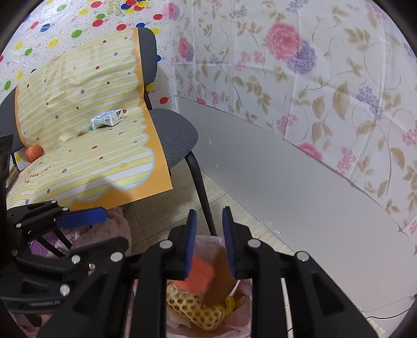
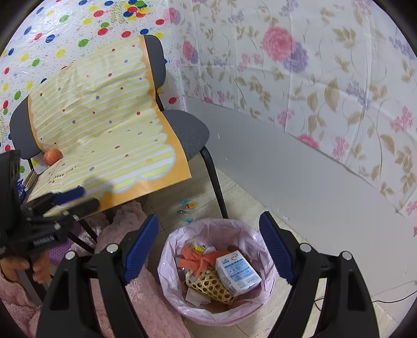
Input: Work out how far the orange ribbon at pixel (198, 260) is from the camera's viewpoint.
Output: 38.1 centimeters
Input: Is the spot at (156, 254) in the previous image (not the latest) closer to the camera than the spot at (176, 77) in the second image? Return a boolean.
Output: true
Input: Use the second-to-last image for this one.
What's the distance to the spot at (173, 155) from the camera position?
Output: 27.3 centimeters
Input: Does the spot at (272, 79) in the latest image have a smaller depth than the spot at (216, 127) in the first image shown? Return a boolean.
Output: true
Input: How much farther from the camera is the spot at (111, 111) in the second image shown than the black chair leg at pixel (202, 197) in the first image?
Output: 13.6 centimeters
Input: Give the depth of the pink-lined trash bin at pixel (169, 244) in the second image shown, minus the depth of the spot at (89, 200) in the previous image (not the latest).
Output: 15.3 centimeters
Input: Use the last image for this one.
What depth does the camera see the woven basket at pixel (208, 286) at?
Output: 32.1 centimeters
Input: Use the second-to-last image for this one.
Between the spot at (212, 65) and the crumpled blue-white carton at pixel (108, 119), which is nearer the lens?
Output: the crumpled blue-white carton at pixel (108, 119)
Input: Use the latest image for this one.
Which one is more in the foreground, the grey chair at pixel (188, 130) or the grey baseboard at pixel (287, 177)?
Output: the grey chair
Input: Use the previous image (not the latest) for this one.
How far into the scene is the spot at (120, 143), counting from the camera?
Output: 30.6 centimeters
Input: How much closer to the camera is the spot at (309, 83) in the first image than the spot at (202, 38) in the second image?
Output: 22.6 centimeters
